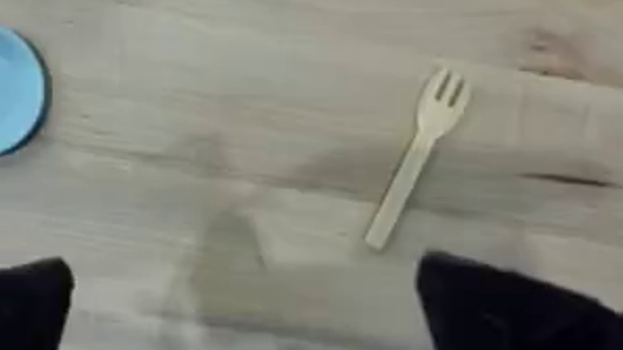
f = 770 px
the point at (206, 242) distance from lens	45.2 cm
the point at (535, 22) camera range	46.9 cm
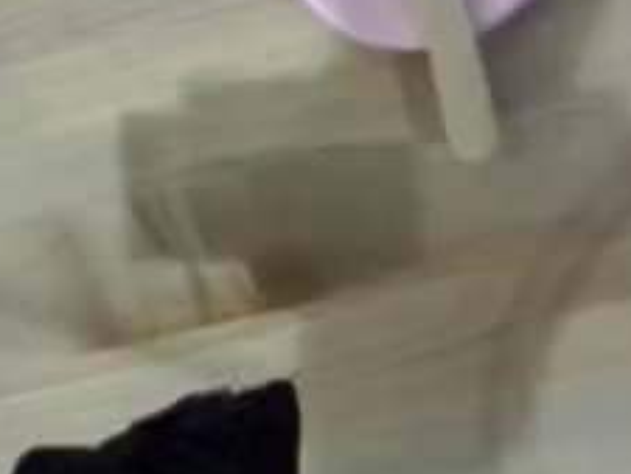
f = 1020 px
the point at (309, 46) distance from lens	29.3 cm
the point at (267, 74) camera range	29.4 cm
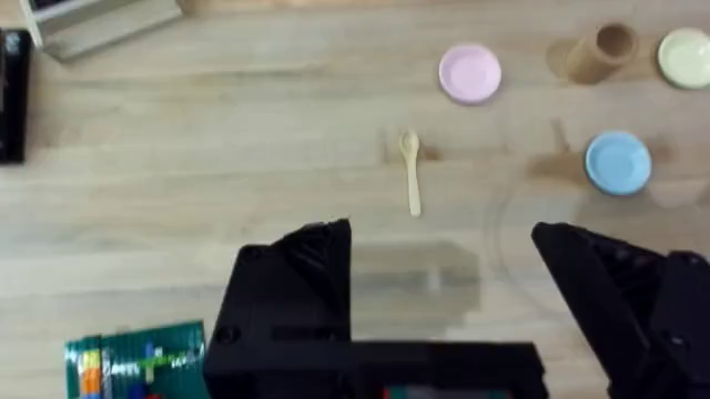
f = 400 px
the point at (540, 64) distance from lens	52.8 cm
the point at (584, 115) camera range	51.7 cm
